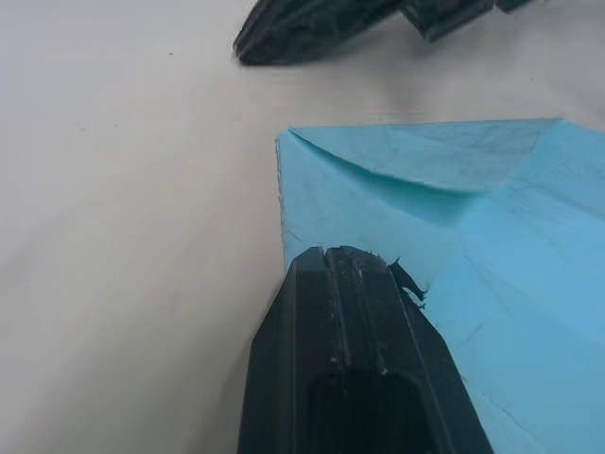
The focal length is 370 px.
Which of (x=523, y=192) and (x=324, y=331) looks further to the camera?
(x=523, y=192)

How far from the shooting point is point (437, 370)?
0.058 m

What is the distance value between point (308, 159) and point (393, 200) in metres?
0.030

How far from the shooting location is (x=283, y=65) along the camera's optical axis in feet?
0.503

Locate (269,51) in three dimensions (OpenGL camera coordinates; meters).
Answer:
(-0.012, 0.066, -0.139)

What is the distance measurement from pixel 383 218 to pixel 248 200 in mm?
41

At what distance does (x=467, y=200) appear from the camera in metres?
0.110

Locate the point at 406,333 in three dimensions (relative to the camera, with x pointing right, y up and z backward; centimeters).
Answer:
(1.7, -1.8, -6.1)

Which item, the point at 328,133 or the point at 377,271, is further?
the point at 328,133

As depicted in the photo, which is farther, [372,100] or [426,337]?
[372,100]

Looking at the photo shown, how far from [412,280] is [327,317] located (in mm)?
39

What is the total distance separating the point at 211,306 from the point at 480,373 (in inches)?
2.57

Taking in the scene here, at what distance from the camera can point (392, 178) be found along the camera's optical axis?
0.113 metres

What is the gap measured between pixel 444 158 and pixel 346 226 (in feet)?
0.141

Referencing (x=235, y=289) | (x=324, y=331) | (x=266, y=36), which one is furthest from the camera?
(x=266, y=36)

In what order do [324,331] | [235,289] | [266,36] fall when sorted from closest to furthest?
[324,331] < [235,289] < [266,36]

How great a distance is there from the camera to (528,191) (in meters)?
0.116

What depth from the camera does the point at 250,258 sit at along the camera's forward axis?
0.102 metres

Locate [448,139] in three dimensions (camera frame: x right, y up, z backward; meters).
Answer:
(0.051, 0.030, -0.129)

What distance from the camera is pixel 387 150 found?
4.81 inches

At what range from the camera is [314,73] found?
0.501ft

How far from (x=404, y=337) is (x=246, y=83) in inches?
4.78

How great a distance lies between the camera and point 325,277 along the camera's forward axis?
0.069 metres
